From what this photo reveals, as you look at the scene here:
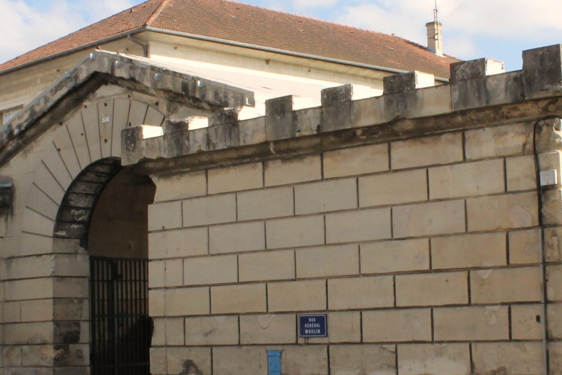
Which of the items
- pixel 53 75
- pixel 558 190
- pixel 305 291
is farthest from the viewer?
pixel 53 75

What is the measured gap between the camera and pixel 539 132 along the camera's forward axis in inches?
430

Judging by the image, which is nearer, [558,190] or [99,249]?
[558,190]

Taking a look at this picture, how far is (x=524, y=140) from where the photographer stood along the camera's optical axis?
11.0 meters

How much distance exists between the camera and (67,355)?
59.9 feet

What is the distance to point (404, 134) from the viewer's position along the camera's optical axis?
474 inches

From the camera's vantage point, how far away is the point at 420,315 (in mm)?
11873

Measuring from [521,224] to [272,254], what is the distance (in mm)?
3531

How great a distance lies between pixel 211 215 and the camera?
14.2 meters

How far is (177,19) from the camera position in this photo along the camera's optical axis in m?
33.5

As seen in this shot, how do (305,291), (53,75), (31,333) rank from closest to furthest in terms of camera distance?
(305,291) < (31,333) < (53,75)

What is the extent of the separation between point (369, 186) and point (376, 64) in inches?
973

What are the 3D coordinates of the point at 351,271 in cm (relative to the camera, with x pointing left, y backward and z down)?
(-82, -1254, 97)

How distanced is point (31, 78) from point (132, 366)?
812 inches

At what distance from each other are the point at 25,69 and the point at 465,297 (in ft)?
94.3

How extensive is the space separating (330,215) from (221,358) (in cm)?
257

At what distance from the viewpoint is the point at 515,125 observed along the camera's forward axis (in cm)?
1110

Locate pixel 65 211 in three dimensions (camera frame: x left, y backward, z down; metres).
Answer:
(3.60, -18.31, 0.40)

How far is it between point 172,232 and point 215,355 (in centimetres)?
179

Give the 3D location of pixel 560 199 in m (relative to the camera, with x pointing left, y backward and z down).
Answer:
(-2.77, -10.71, 0.12)

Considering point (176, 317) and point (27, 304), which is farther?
point (27, 304)

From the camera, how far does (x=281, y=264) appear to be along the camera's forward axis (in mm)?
13307

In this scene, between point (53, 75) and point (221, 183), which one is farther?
point (53, 75)
